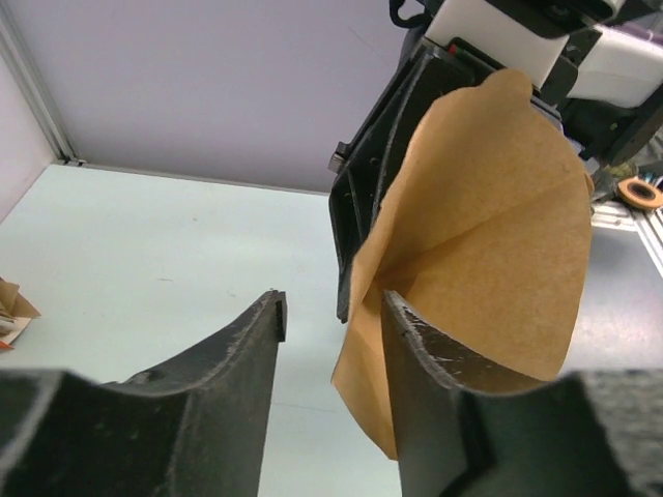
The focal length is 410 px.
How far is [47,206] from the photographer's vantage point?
0.738 m

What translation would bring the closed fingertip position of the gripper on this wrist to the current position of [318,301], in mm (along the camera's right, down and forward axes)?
(-25, 66, 521)

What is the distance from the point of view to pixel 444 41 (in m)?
0.179

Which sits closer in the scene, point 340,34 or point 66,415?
point 66,415

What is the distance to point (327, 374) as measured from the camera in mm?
594

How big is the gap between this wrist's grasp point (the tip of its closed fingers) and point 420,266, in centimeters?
3.6

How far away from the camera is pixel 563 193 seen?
0.434 ft

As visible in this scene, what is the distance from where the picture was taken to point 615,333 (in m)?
0.688

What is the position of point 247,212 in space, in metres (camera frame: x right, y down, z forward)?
(-0.169, -0.074, 0.778)

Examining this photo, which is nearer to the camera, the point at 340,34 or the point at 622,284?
the point at 340,34

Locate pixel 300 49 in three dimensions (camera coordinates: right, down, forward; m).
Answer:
(-0.057, -0.340, 0.677)

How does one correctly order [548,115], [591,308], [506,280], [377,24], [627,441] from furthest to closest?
[591,308]
[377,24]
[548,115]
[506,280]
[627,441]

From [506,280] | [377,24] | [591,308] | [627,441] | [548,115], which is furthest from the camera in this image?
[591,308]

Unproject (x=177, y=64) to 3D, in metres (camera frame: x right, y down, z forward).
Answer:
(-0.278, -0.330, 0.709)

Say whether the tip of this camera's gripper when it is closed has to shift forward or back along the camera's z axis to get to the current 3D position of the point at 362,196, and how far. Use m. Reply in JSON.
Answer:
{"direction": "forward", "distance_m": 0.062}

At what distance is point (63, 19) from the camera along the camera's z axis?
65.9 cm

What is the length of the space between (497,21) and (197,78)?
675 millimetres

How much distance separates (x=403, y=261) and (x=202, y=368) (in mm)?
92

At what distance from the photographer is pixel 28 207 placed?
732 mm

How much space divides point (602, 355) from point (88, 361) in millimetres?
793

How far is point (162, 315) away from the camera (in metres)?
0.624

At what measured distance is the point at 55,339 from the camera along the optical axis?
1.910ft

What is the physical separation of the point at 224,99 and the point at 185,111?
8.5 cm

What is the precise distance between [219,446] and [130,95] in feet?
2.768

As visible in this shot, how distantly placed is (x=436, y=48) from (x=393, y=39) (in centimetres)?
55.4

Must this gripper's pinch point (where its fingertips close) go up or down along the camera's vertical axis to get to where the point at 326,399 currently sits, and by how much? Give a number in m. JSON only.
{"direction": "down", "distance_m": 0.191}

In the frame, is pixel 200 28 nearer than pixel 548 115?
No
